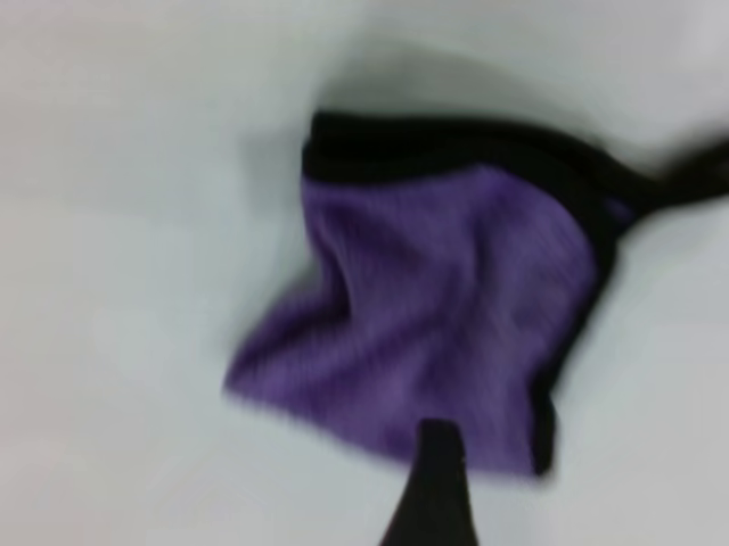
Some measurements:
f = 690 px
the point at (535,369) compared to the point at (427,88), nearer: The point at (427,88)
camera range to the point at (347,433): 0.240 m
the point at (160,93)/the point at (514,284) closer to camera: The point at (160,93)
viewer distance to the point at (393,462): 0.252 m
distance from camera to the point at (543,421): 0.240 m
